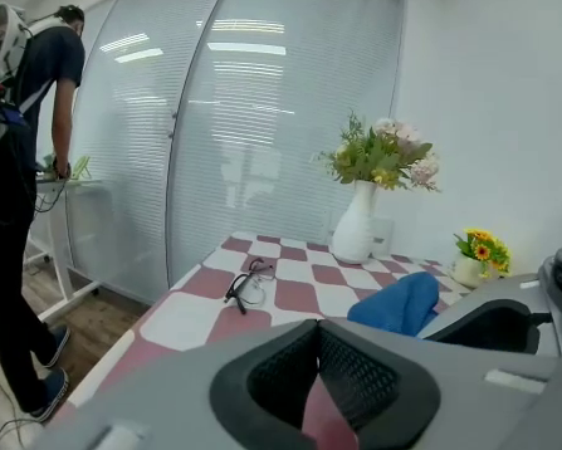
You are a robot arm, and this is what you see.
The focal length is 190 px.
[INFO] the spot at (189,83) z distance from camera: 83.6 cm
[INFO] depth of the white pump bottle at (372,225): not visible
